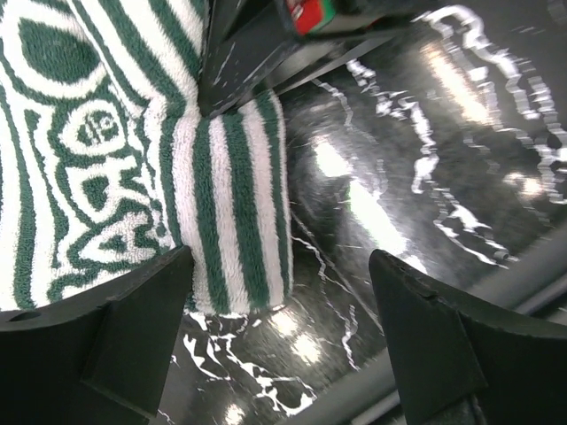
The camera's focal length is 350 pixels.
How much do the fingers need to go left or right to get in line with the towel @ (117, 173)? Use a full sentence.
In the left-right direction, the towel is displaced from the claw by 3 inches to the left.

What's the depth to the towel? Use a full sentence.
The range from the camera to the towel is 7 inches.

